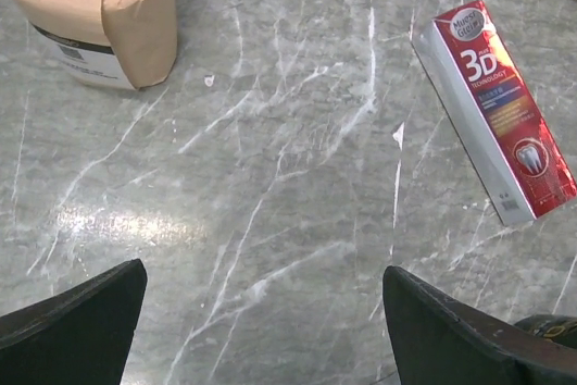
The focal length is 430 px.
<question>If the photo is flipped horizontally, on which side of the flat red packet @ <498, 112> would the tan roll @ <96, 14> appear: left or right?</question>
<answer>right</answer>
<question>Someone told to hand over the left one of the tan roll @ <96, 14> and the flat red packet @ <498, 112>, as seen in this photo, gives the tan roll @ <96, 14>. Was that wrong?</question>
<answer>no</answer>
